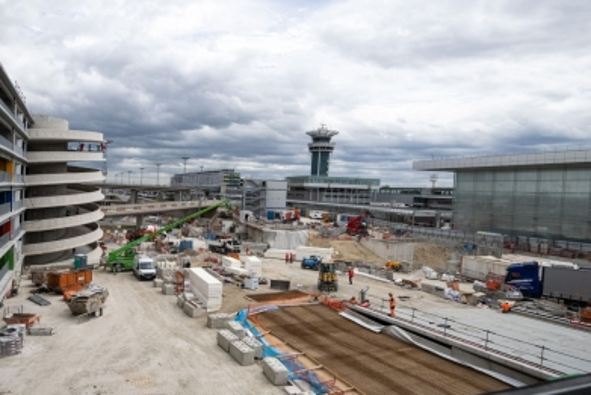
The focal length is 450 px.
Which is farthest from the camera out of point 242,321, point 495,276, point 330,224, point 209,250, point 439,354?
point 330,224

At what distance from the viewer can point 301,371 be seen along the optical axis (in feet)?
42.4

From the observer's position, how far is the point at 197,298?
65.0ft

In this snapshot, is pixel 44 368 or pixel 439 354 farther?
pixel 439 354

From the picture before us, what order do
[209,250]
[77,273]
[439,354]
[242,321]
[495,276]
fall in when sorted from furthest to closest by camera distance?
1. [209,250]
2. [495,276]
3. [77,273]
4. [242,321]
5. [439,354]

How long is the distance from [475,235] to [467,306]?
16.1 meters

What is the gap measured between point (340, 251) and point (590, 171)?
1719 cm

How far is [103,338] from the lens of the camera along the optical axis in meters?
15.2

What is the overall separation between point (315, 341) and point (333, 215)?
161 feet

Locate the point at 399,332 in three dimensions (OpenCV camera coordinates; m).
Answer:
(3.65, 4.84, 16.23)

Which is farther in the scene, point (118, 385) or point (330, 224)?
point (330, 224)

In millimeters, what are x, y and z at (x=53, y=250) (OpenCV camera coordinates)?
(-15811, 3449, 27121)

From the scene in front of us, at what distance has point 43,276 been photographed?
22.7 m

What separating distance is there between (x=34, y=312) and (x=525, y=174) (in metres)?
32.4

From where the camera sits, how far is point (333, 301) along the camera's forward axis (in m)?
20.9

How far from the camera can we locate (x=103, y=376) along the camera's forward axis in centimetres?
1205

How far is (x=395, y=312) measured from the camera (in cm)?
1934

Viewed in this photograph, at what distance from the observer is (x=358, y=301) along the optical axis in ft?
72.0

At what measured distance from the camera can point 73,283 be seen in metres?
21.1

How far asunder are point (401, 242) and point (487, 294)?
11651mm

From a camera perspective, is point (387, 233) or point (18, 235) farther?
point (387, 233)

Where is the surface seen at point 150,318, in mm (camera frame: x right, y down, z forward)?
(-6127, 5120, 17862)

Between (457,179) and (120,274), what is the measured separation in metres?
29.9
